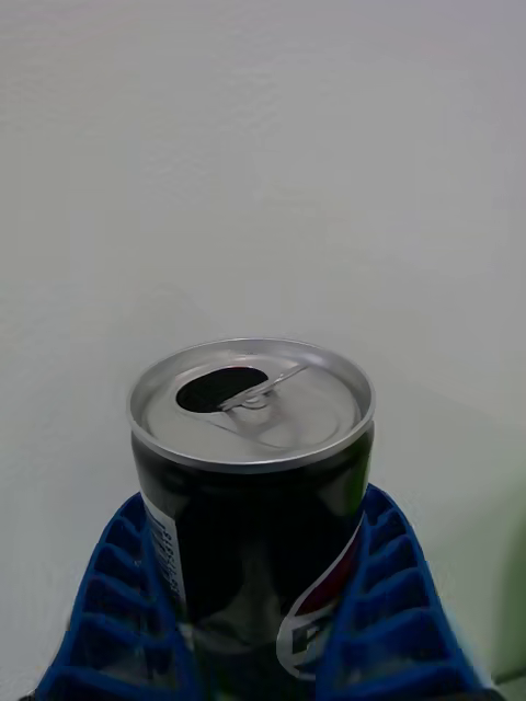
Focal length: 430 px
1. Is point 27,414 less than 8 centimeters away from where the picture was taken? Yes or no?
no
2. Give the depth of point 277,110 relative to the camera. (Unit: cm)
15.8 centimeters
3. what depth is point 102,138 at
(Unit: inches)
5.9 inches
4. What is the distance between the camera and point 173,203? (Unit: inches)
6.5 inches
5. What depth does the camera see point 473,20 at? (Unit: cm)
16.0 centimeters
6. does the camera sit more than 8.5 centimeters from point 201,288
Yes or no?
yes
